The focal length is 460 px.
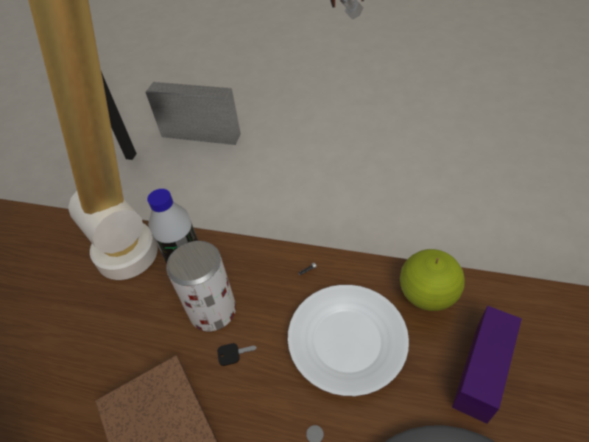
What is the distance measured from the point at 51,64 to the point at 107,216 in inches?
7.82

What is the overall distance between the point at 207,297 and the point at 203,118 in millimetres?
1474

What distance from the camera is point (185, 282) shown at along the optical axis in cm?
53.4

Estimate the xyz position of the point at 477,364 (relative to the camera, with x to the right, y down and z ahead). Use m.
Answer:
(0.206, 0.162, 0.518)

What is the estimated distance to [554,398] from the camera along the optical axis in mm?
538

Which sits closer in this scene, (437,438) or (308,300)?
(437,438)

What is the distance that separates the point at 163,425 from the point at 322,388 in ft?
0.611

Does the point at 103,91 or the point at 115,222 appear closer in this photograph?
the point at 103,91

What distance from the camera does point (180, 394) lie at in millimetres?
540

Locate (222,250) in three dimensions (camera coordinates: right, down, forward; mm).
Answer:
(-112, 45, 715)

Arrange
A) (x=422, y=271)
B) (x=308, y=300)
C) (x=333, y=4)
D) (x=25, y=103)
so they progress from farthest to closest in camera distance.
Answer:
(x=25, y=103) > (x=333, y=4) > (x=308, y=300) > (x=422, y=271)

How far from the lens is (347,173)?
182.9 cm

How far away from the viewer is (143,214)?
1760mm

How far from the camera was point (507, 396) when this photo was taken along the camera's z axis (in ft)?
1.781

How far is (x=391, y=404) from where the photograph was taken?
546mm

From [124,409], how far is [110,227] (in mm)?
231

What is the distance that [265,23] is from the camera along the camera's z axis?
2.698 meters
